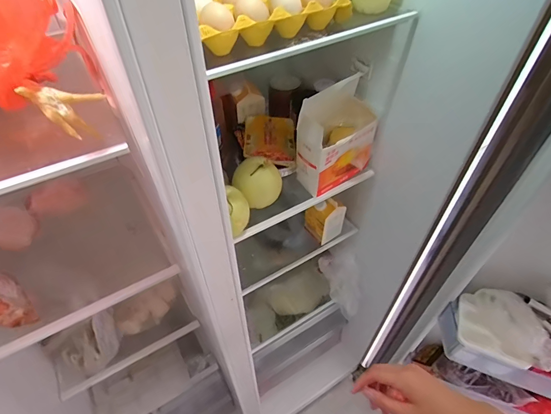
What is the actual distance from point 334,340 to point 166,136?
1.21 m

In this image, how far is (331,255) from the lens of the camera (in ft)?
3.31

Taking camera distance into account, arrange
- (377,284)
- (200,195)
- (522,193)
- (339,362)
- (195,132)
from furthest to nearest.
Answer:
(339,362) > (377,284) > (522,193) > (200,195) > (195,132)

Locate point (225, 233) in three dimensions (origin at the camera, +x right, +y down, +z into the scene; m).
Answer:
(-0.051, 0.027, 0.355)

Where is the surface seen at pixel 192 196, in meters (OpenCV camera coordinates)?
(-0.071, -0.009, 0.298)

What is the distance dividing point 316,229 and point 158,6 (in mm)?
718

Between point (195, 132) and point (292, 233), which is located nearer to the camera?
point (195, 132)

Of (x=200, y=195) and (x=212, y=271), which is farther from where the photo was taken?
(x=212, y=271)

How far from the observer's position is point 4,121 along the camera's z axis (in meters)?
0.35

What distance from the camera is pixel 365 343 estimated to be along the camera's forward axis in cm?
128.9

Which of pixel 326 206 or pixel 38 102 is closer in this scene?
pixel 38 102

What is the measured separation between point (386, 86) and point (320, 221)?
0.33 metres

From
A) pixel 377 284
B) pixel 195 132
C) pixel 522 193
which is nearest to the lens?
pixel 195 132

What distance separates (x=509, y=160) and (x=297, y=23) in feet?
1.68

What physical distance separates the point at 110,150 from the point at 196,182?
9.0 cm

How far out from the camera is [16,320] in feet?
1.56

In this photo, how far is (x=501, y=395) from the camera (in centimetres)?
85.1

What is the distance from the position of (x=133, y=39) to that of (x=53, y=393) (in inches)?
28.37

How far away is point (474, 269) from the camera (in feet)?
3.62

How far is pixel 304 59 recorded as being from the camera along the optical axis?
80.7 centimetres

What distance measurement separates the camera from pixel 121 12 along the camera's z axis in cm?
18.7

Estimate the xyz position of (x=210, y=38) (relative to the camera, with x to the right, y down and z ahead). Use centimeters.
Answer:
(-7.7, -20.2, 41.6)

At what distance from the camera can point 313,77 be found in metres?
0.83
